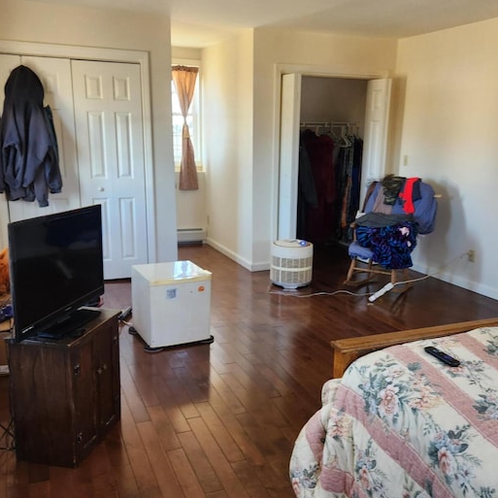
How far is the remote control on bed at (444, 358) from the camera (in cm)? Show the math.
Opposite edges: (424, 347), (459, 366)
Actual size ≈ 13.1 cm
Size in pixels = sqrt((459 - 424)^2 + (366 - 347)^2) = 40 px
Focal length ≈ 530 px
Depth = focal length * actual size / size in pixels = 530 * 13.1 / 40 = 173.6 cm
